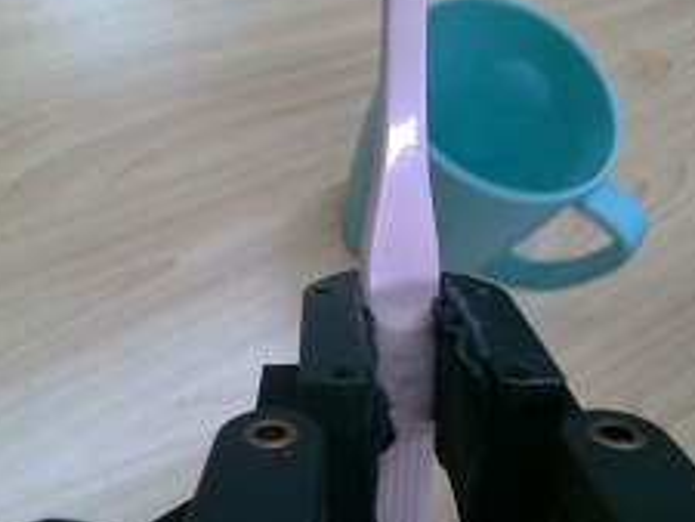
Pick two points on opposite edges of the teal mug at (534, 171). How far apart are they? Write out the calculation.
Actual span ≈ 11.4 cm
Endpoints: (511, 1), (550, 285)
Span in pixels = √((550 - 511)² + (285 - 1)²) = 287 px
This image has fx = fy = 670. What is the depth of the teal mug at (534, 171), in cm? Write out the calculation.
Depth = focal length · actual span / span in pixels = 670 · 11.4 / 287 = 26.6 cm
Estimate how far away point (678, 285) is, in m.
0.351
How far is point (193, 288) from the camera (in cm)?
28.6
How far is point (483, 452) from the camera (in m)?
0.080
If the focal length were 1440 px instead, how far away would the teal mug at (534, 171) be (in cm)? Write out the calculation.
Depth = focal length · actual span / span in pixels = 1440 · 11.4 / 287 = 57.2 cm
